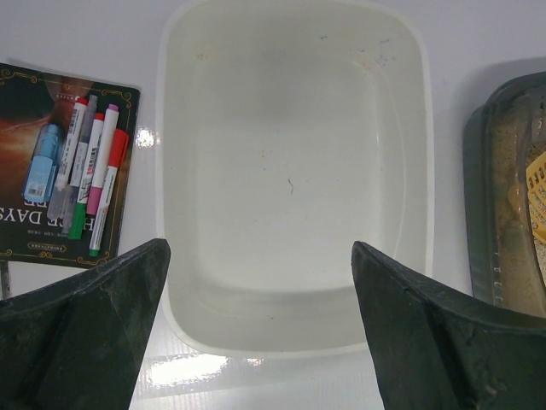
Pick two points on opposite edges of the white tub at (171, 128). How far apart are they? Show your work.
Physical span ~ 27.9 cm
Edge pixels: (156, 179), (432, 179)
Span in the image = 432 - 156 = 276 px
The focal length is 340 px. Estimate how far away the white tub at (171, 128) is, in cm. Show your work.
Depth = focal length * physical span / span in the image = 340 * 27.9 / 276 = 34.4 cm
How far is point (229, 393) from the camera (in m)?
0.399
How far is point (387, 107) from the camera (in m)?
0.412
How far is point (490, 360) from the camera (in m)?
0.060
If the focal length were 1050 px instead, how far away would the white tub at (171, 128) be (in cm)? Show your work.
Depth = focal length * physical span / span in the image = 1050 * 27.9 / 276 = 106.1 cm
